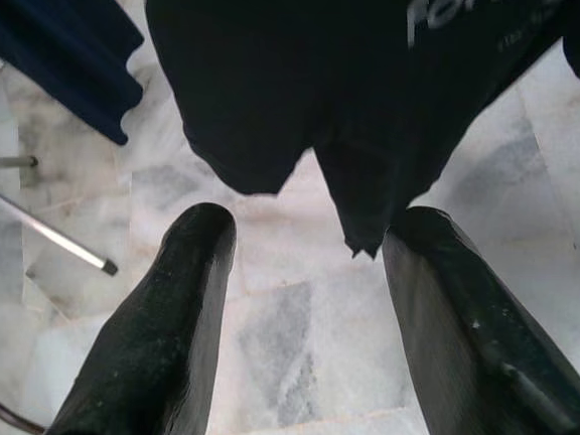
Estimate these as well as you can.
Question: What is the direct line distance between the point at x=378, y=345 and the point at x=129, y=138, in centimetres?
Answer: 75 centimetres

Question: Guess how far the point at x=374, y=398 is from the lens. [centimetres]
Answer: 67 centimetres

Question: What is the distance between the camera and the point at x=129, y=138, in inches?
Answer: 39 inches

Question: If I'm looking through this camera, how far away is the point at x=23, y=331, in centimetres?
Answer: 91 centimetres

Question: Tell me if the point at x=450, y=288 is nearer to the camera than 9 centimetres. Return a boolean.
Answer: true

